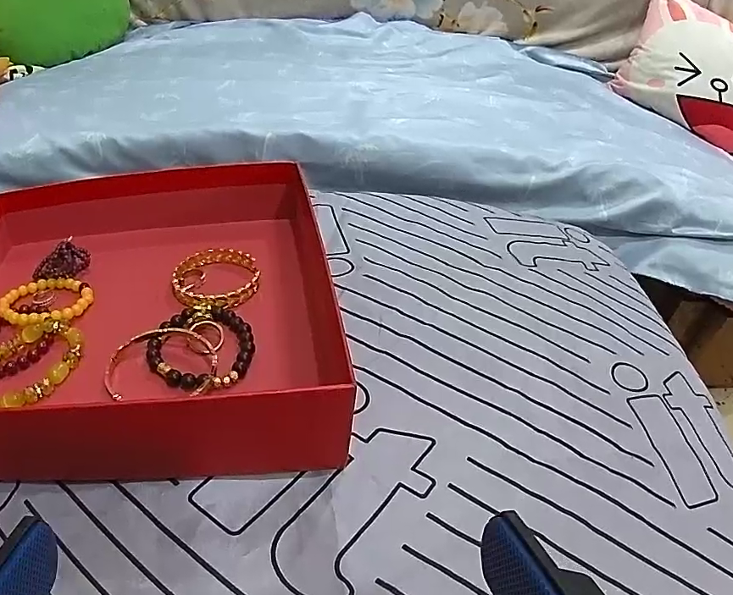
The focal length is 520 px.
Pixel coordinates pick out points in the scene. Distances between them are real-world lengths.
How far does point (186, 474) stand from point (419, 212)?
0.978ft

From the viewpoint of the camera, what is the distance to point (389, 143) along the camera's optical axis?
49.9 cm

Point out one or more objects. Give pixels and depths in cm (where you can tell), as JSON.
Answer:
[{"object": "shallow red box", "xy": [97, 438], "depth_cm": 17.8}, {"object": "green cushion", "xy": [59, 11], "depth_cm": 85.6}, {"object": "light blue quilt", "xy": [394, 112], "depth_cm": 57.2}, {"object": "pink cartoon pillow", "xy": [716, 79]}]

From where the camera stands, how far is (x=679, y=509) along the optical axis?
0.213 metres

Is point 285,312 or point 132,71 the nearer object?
point 285,312

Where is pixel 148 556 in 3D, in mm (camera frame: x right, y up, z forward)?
(-83, -100, 174)

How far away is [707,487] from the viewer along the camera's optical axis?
0.225m

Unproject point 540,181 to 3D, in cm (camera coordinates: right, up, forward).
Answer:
(18.1, 12.2, 51.4)

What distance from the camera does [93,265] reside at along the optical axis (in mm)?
335

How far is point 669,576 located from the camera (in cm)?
18.3

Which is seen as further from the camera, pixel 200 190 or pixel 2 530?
pixel 200 190

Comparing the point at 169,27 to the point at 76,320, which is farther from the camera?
the point at 169,27

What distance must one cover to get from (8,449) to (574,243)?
1.428 feet

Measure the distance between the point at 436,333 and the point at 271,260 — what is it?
0.409 feet

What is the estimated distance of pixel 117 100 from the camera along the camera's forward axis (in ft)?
1.916

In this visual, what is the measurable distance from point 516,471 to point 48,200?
368 mm

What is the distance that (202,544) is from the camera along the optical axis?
182mm

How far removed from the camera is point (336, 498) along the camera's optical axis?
0.208 meters
